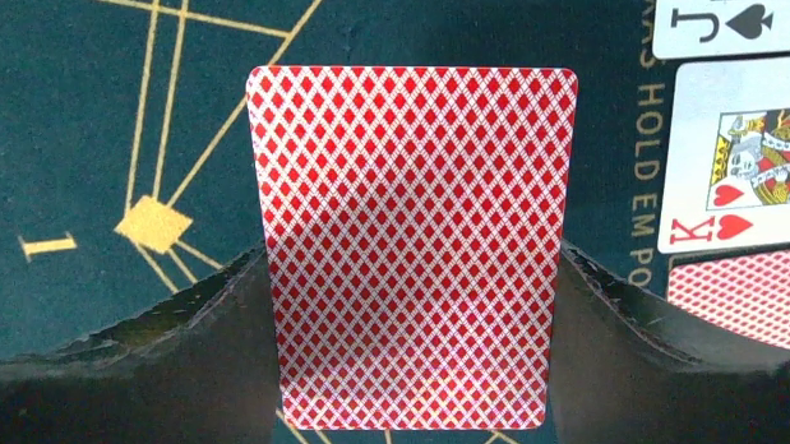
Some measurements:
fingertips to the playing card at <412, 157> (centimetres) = 4.6
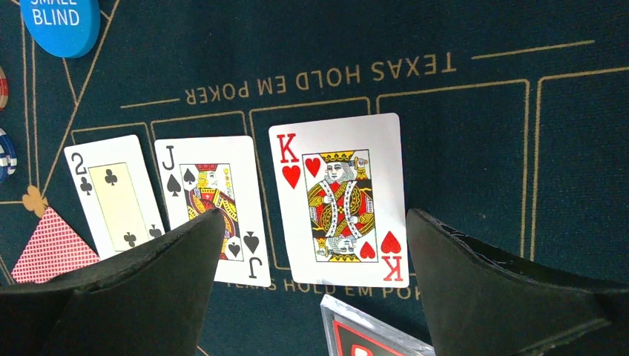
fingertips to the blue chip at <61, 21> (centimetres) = 17.2
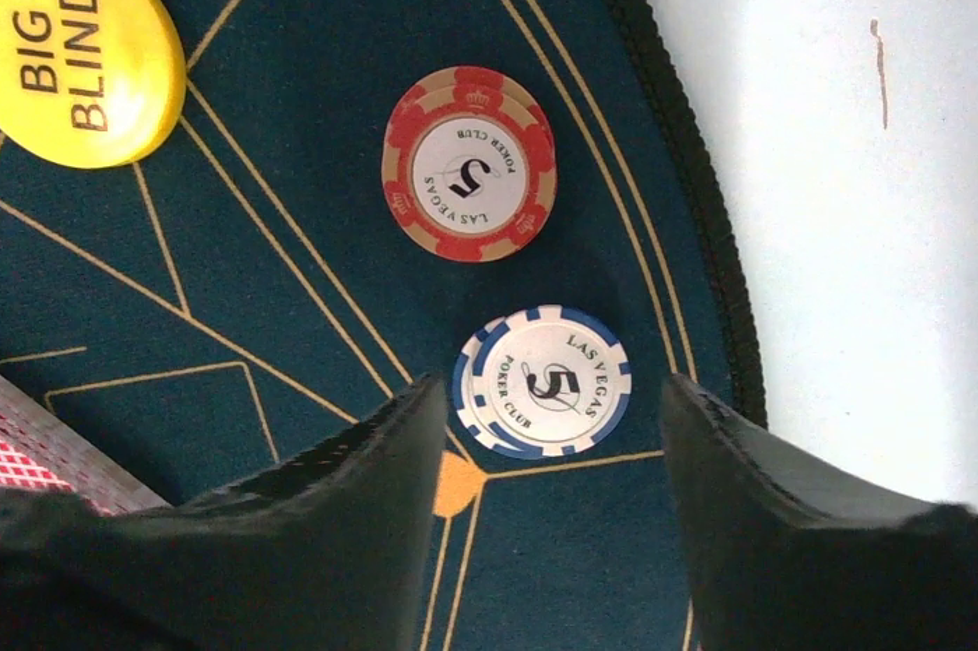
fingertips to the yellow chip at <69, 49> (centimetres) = 13.7
